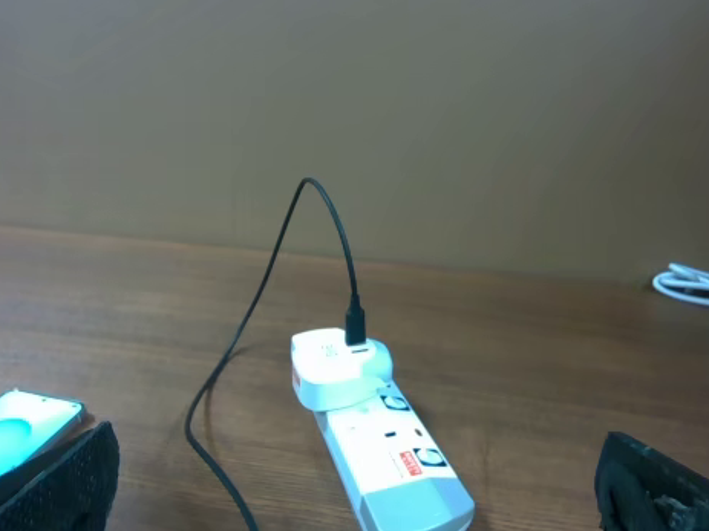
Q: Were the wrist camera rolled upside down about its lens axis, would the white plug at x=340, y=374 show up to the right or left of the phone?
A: Left.
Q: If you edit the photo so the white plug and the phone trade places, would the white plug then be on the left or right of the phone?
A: Left.
